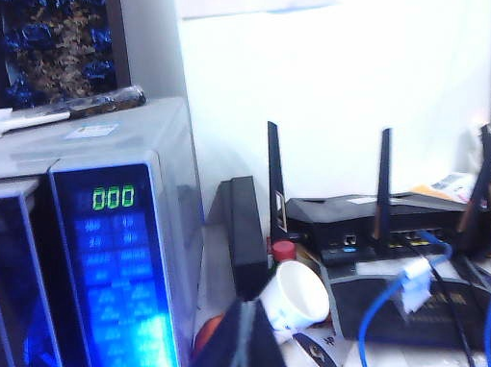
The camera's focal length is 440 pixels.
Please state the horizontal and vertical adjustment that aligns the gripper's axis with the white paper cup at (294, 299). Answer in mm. Move the gripper 11 millimetres to the right and 331 millimetres down.
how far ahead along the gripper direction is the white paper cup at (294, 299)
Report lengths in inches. 10.2 inches more.
